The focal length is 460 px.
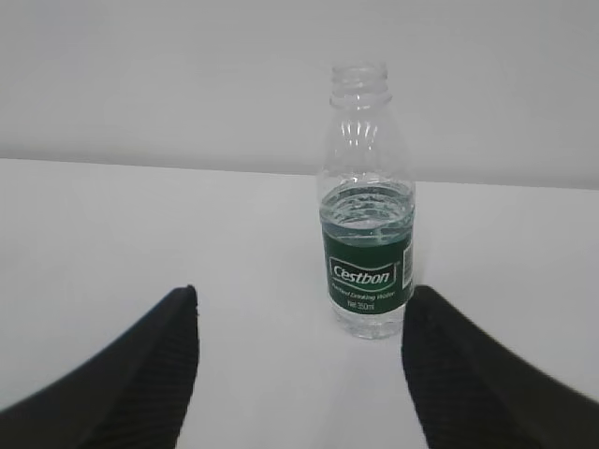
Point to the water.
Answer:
(367, 205)

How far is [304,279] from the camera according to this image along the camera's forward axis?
36.8 centimetres

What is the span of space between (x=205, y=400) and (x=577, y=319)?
241 millimetres

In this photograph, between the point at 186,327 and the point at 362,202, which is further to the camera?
the point at 362,202

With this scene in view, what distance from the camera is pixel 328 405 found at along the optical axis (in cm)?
26.8

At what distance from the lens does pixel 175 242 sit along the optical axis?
439 mm

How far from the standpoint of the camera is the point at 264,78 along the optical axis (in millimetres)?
496

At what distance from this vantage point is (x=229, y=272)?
1.275ft

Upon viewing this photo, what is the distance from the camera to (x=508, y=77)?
0.42 meters

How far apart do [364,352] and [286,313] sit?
0.218 ft

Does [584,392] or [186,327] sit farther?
[584,392]

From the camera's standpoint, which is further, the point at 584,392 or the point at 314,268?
the point at 314,268

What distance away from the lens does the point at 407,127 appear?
0.48 meters

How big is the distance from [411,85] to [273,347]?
0.28 meters

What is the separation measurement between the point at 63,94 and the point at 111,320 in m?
0.37

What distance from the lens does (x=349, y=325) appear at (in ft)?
1.01

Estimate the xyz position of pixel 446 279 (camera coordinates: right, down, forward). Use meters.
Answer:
(0.109, 0.054, 0.347)

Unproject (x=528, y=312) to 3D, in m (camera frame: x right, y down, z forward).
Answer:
(0.151, 0.070, 0.308)
